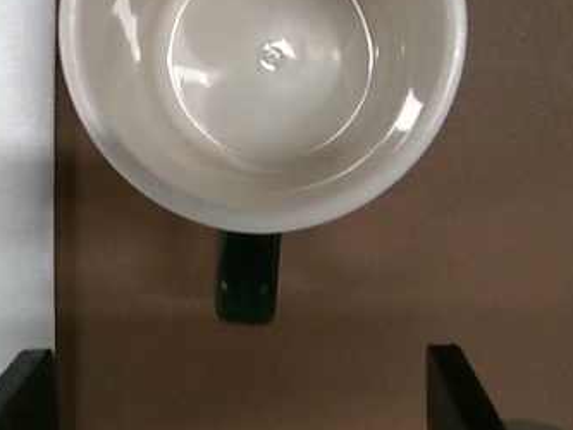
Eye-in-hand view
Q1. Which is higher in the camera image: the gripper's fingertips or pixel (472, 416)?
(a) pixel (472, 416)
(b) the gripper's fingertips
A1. (b) the gripper's fingertips

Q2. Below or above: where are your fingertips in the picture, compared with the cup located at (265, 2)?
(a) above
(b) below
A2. (b) below

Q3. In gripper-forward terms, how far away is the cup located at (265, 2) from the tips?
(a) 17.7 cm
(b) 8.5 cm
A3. (b) 8.5 cm

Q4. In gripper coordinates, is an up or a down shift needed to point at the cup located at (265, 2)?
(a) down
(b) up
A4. (b) up

